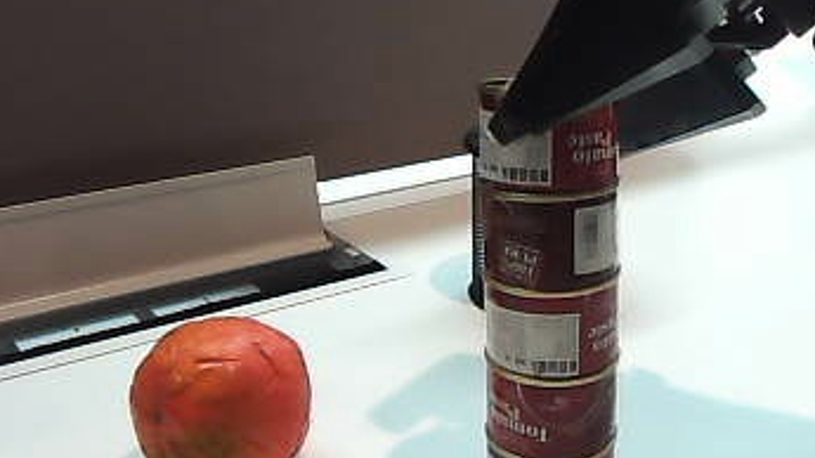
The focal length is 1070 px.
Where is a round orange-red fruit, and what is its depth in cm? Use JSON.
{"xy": [223, 385], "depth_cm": 42.8}
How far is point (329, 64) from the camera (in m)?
0.76
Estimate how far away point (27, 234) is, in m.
0.64
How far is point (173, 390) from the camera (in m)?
0.43
